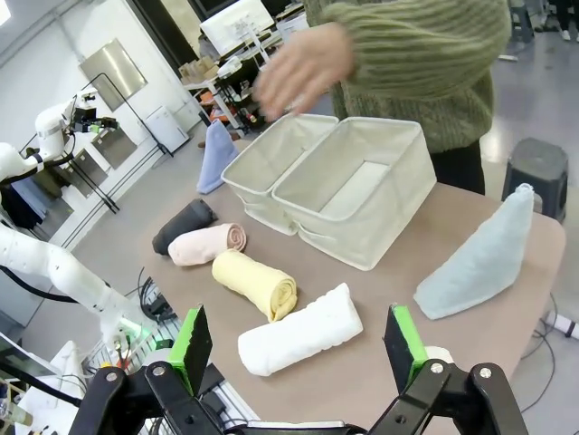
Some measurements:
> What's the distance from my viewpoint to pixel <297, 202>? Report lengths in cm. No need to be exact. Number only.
72
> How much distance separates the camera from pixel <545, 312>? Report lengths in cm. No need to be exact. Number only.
108
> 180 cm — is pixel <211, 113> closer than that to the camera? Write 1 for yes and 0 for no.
0
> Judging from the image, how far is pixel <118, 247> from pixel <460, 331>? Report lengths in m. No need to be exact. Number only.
3.37
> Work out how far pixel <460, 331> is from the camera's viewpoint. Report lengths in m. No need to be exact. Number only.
0.45
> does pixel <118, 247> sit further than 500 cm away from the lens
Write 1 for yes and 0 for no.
0
